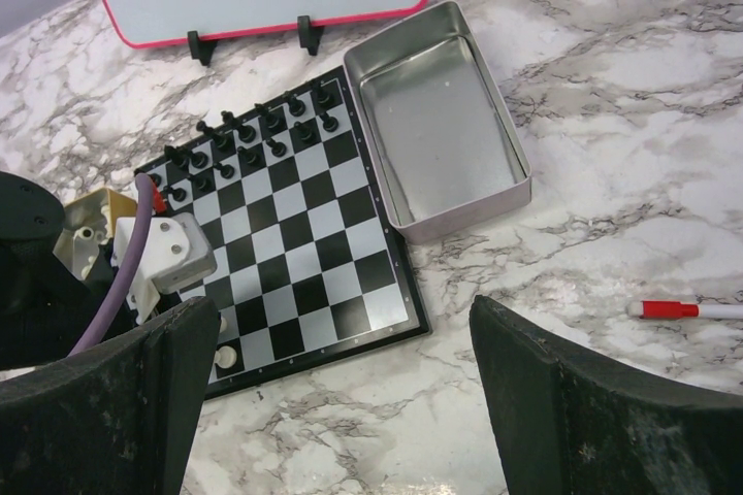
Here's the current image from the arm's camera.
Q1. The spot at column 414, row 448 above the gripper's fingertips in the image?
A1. no

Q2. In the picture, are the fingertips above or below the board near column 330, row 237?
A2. below

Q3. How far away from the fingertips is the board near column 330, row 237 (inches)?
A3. 10.3 in

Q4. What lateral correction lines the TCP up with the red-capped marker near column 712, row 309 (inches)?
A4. 9.7 in right

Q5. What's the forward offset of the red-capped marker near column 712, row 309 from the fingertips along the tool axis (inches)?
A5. 3.2 in

